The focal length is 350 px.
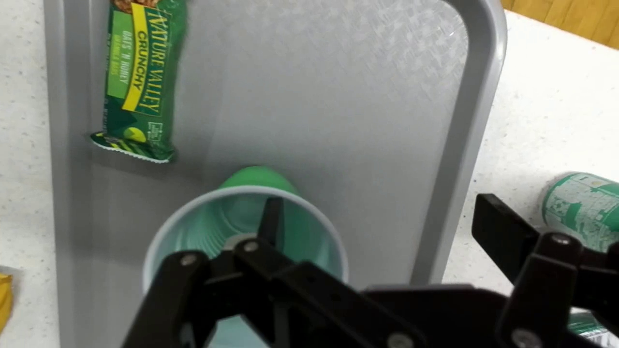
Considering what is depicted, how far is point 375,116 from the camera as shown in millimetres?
269

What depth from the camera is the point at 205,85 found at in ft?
0.832

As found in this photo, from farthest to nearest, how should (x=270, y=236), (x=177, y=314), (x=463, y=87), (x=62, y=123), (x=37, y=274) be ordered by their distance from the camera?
(x=37, y=274) → (x=463, y=87) → (x=62, y=123) → (x=270, y=236) → (x=177, y=314)

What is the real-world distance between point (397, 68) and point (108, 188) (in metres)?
0.236

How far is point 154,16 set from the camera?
0.706ft

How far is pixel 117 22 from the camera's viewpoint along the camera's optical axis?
0.217m

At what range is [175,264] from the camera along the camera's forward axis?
10.4 cm

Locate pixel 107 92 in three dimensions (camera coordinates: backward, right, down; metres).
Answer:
(-0.230, -0.133, -0.050)

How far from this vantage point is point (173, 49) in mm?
230

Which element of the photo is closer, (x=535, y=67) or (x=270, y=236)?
(x=270, y=236)

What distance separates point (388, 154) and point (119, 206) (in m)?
0.213

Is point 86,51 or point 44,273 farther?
point 44,273

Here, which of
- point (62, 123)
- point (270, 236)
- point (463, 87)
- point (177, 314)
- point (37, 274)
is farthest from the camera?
point (37, 274)

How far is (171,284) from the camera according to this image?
9.4cm

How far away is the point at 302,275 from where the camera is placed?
0.092 meters

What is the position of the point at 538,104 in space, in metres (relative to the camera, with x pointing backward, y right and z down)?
(-0.278, 0.178, -0.052)

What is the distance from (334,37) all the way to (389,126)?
0.077m

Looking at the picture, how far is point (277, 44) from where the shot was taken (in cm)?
24.9

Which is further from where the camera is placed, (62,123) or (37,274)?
(37,274)

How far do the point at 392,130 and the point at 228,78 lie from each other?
0.422 feet

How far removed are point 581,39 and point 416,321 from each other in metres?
0.289

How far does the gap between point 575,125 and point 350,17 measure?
0.665ft

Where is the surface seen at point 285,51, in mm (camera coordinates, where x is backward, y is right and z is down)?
(-251, -20, -84)
